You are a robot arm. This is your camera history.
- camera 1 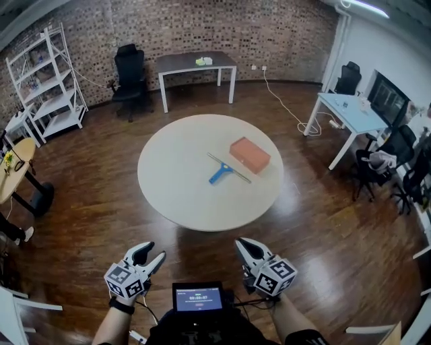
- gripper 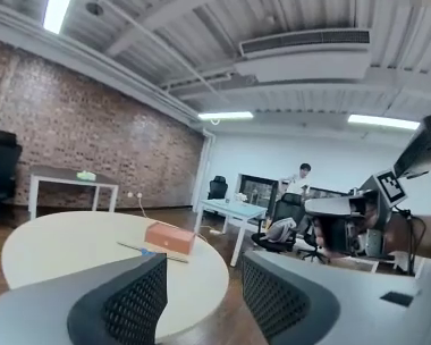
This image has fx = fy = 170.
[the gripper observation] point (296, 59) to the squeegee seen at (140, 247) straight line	2.39 m
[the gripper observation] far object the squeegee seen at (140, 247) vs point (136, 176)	point (136, 176)
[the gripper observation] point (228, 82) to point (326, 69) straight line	1.69 m
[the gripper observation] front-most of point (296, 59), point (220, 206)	point (296, 59)
